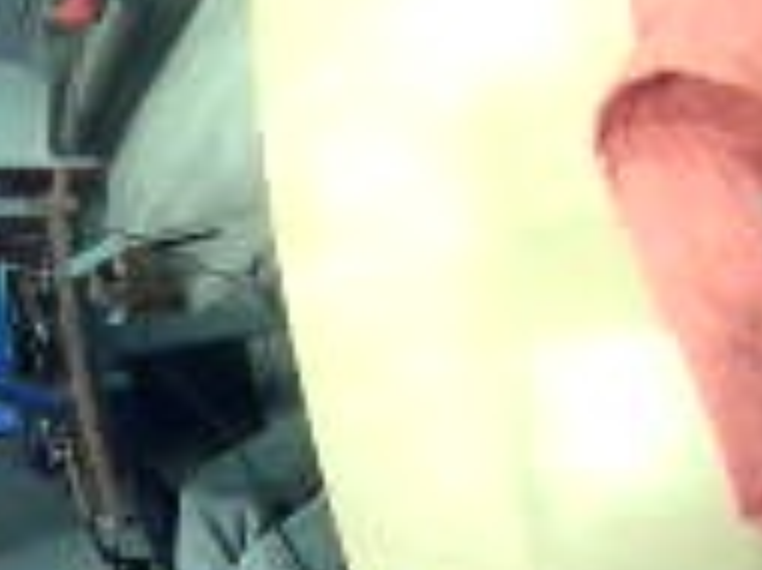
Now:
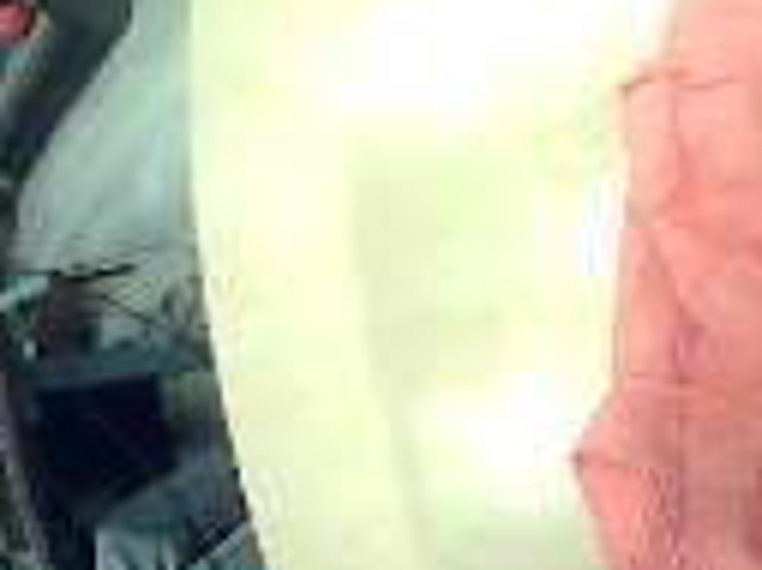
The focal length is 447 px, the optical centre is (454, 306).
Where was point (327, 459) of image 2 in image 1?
[412, 419]
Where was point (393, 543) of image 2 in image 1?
[492, 528]
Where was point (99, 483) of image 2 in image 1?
[191, 444]
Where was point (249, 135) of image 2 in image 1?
[314, 37]
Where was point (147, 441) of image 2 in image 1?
[237, 401]
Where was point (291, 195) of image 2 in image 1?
[365, 94]
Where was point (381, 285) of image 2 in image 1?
[482, 189]
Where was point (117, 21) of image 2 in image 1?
out of view
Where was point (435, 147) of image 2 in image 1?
[548, 5]
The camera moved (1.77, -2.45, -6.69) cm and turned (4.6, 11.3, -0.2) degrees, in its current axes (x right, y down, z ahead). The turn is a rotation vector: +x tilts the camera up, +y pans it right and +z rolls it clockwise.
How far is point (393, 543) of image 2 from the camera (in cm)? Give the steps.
Match in image 1: (492, 528)
Lens distortion: too large to triangulate
Estimated depth ≈ 27.3 cm
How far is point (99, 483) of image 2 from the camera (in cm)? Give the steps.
Match in image 1: (191, 444)
Lens distortion: too large to triangulate
Estimated depth ≈ 135.1 cm
